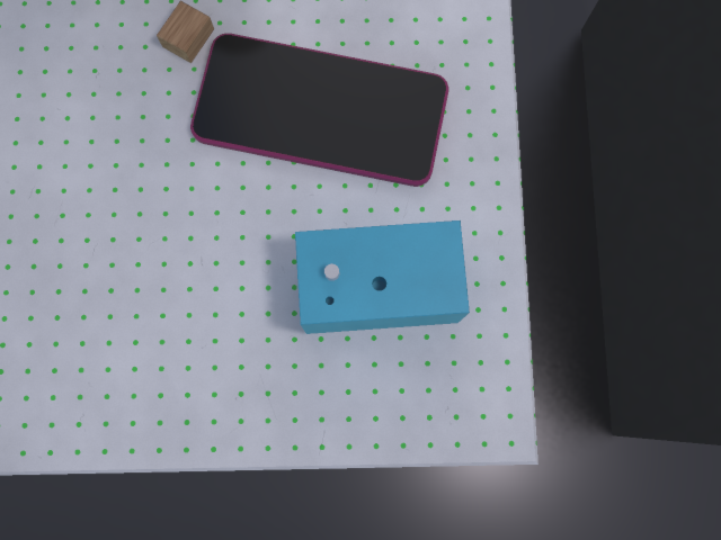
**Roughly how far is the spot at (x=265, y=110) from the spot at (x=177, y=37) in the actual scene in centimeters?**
7.4

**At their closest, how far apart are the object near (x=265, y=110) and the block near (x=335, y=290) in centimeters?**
3.6

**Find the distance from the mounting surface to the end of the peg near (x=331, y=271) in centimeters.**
0.8

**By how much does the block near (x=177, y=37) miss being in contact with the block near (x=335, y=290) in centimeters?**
14.8

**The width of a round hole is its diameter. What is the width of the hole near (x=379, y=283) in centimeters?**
0.8

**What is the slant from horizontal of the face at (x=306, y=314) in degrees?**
1

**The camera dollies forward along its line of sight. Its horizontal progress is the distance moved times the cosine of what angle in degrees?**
80

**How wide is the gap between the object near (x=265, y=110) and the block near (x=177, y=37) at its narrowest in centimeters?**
0.6

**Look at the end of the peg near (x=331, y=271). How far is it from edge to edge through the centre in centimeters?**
0.8

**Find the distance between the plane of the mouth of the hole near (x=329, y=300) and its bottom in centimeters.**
0.8

